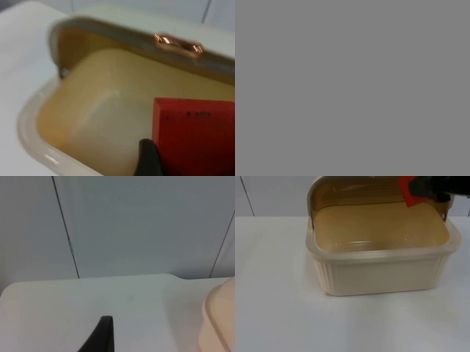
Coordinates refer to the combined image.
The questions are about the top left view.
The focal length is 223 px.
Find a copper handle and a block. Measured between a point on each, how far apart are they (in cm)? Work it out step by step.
Copper handle: pixel (179, 43), depth: about 22.5 cm
Block: pixel (194, 136), depth: about 10.3 cm
Offset across the image: about 7.5 cm
Depth offset = 22.5 - 10.3 = 12.2 cm
Total distance = sqrt(offset across the image^2 + depth offset^2) = sqrt(7.5^2 + 12.2^2) = 14.3 cm
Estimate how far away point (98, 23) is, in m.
0.253
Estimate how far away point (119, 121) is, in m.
0.455
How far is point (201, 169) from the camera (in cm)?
10.8
